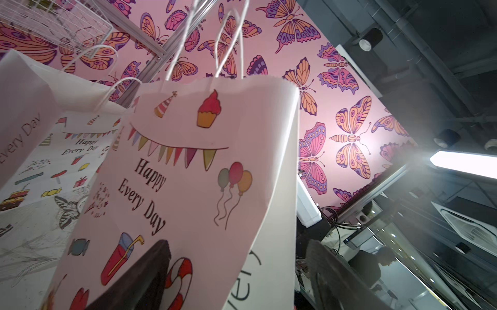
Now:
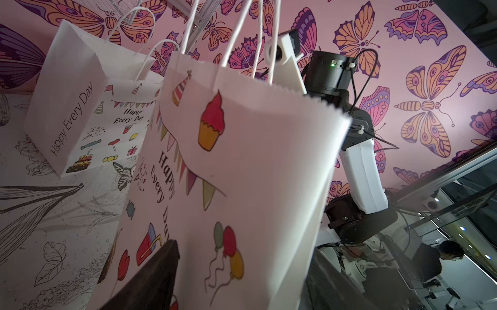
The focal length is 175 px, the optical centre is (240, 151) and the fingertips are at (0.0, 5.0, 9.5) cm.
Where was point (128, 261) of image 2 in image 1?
[87, 294]
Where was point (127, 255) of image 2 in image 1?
[83, 292]
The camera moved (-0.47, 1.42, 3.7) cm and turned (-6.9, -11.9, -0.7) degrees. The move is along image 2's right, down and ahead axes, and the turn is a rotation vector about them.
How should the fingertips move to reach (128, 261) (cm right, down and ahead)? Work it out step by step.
Match in image 1: (87, 294)
Lens distortion: small
Without the rotation = (87, 294) rotated by (6.9, 11.9, 0.7) degrees = (149, 245)
Parallax in x = 149 - 128 = 21 px
Pixels from centre = 149 - 240 = -91 px
Depth = (focal length * move right - pixels from centre * move ahead) / parallax = (175 * (-0.47) - (-91) * 3.7) / 21 = (-82.25 - (-336.7)) / 21 = 254.45 / 21 = 12.1 cm
Right of the camera ≈ -7.7 cm
Down from the camera ≈ 7.1 cm
Offset = (right, down, depth) - fingertips = (-7.7, 7.1, 12.1) - (0.0, 5.0, 9.5) = (-7.7, 2.1, 2.6) cm
Is that point where the fingertips would close? no
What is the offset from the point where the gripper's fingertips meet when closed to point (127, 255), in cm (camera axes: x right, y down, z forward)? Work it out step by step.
Match in image 1: (83, 292)
Lens distortion: small
Without the rotation = (83, 292) rotated by (6.9, 11.9, 0.7) degrees = (146, 243)
Parallax in x = 146 - 127 = 19 px
Pixels from centre = 146 - 240 = -94 px
Depth = (focal length * move right - pixels from centre * move ahead) / parallax = (175 * (-0.47) - (-94) * 3.7) / 19 = (-82.25 - (-347.8)) / 19 = 265.55 / 19 = 14.0 cm
Right of the camera ≈ -9.1 cm
Down from the camera ≈ 7.8 cm
Offset = (right, down, depth) - fingertips = (-9.1, 7.8, 14.0) - (0.0, 5.0, 9.5) = (-9.1, 2.8, 4.5) cm
Is that point where the fingertips would close? no
